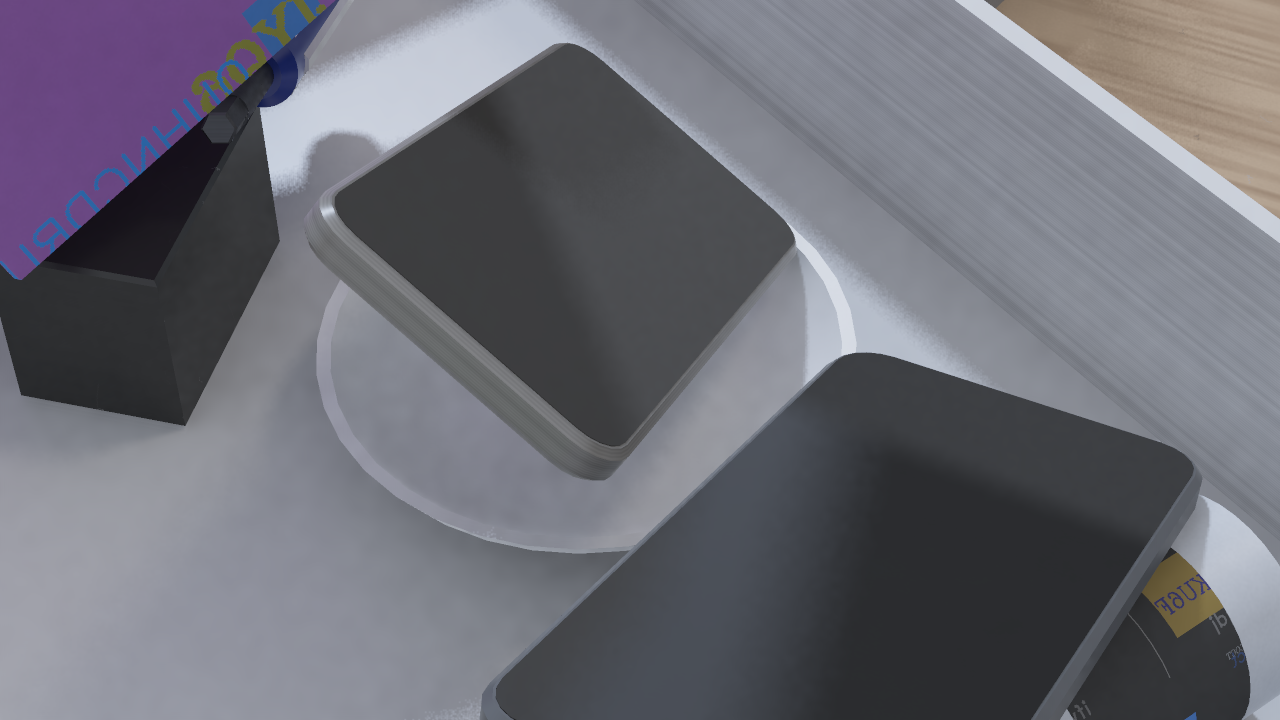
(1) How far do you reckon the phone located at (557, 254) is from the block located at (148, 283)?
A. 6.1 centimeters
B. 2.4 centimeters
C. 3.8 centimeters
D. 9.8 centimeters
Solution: D.
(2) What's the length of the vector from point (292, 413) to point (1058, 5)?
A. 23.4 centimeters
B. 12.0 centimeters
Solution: A.
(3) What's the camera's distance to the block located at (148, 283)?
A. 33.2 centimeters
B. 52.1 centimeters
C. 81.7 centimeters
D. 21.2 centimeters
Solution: B.
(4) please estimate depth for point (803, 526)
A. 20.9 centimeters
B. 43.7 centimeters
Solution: B.
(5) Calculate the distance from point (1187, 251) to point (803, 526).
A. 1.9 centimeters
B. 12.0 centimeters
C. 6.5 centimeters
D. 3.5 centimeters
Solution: B.
